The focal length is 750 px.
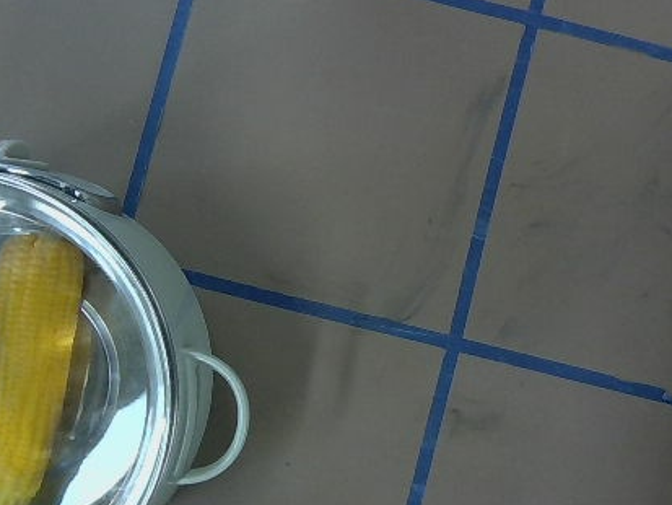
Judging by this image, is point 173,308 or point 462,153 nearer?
point 173,308

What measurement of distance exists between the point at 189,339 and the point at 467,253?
210 millimetres

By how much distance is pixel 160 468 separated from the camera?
391mm

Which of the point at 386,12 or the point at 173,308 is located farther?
the point at 386,12

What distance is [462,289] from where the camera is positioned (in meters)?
0.529

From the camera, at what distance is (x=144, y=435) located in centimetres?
39.7

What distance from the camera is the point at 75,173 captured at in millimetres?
525

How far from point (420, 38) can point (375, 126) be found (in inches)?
2.80

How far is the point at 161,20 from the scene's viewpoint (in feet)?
1.749

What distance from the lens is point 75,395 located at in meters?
0.454

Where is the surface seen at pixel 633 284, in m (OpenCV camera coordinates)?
(0.211, 0.023, 0.533)

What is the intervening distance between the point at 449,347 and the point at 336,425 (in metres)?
0.097

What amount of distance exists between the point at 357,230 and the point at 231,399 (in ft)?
0.482

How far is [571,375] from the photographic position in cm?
52.9

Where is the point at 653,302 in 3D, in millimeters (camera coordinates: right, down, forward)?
(225, 35, 533)

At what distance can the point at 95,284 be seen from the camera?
44.7 cm

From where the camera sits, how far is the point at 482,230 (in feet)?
1.746

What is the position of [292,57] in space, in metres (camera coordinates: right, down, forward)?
(-0.031, -0.137, 0.535)

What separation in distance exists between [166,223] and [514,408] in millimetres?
276

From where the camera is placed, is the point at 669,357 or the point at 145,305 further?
the point at 669,357

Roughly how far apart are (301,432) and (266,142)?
20.4cm
